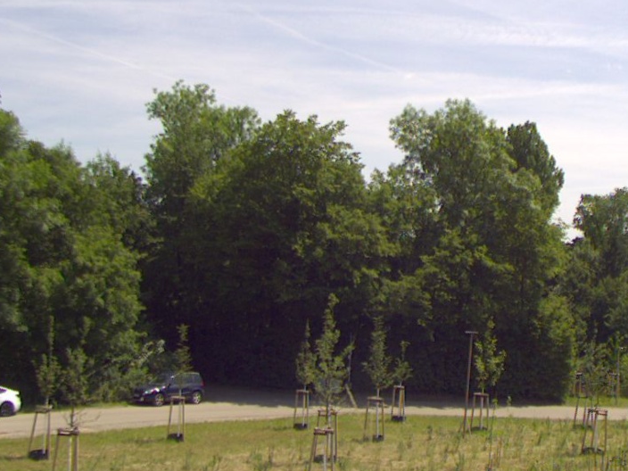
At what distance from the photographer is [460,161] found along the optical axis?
60598 millimetres

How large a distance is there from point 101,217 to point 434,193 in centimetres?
2133

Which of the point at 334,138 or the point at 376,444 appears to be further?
the point at 334,138

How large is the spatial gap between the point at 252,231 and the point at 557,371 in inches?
912

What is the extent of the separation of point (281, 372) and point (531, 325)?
55.3 feet

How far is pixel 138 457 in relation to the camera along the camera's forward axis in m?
33.3

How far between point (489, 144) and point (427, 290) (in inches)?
409

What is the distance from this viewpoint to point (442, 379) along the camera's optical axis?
2287 inches

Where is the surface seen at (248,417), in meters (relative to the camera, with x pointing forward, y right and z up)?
(44.74, -3.31, -8.95)

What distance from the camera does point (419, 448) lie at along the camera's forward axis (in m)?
34.0

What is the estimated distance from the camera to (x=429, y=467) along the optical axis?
27.9m

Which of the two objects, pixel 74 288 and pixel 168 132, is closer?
pixel 74 288

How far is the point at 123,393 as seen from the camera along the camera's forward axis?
4815 centimetres

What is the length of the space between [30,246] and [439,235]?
25.7m

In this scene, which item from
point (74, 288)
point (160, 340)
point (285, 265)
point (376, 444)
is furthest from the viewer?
point (160, 340)

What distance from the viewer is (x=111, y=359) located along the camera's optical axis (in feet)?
166

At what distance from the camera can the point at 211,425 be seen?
135 feet

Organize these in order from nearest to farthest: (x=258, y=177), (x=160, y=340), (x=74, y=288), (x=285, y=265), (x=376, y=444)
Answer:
(x=376, y=444), (x=74, y=288), (x=285, y=265), (x=258, y=177), (x=160, y=340)

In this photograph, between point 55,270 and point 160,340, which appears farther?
point 160,340

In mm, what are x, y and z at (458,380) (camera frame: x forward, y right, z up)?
(58456, 9784, -9334)

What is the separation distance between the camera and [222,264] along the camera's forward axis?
6038cm

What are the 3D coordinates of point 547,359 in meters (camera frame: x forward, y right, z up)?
(59.44, 15.98, -8.18)

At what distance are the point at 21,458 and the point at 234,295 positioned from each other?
2577 centimetres
